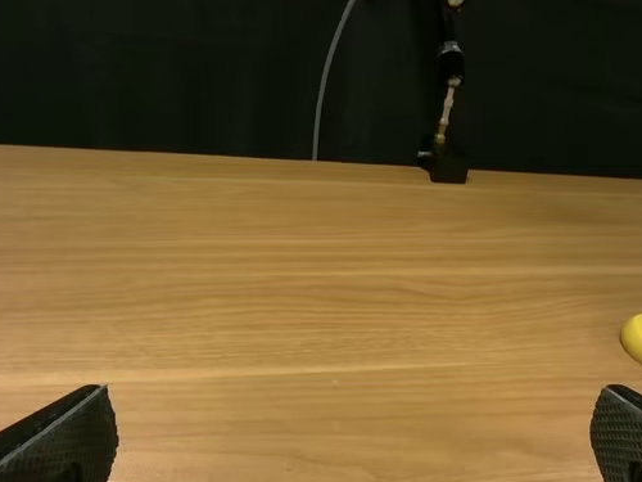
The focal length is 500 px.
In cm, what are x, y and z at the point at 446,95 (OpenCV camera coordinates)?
(15.3, -17.8, 60.8)

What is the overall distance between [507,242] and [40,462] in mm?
486

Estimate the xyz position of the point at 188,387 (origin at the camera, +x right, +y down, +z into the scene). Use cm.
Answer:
(-7.8, 8.6, 29.7)

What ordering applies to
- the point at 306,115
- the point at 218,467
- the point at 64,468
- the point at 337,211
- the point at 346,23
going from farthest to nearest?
the point at 306,115 > the point at 346,23 > the point at 337,211 > the point at 218,467 > the point at 64,468

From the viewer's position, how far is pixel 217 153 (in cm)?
66.4

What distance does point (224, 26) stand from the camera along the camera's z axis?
593 mm

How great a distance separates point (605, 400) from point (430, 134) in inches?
24.77

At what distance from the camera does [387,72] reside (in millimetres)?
636

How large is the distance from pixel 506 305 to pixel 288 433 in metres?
0.218

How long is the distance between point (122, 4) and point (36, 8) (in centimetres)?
9.2

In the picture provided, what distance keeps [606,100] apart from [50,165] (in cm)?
73.3

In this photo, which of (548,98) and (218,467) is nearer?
(218,467)

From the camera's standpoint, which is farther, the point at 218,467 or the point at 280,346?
the point at 280,346

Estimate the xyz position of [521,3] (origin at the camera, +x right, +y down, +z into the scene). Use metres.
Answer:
(0.262, -0.310, 0.639)

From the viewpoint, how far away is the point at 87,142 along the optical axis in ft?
2.100

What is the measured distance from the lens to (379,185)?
582 millimetres

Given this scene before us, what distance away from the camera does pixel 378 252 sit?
45.1cm

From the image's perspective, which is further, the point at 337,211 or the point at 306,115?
the point at 306,115

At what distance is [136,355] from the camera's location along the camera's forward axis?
31.4cm

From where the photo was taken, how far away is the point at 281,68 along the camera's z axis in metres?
0.622

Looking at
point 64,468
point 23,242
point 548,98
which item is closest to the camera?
point 64,468

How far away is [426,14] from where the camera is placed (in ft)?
1.994

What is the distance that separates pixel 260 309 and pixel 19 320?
15.4 cm
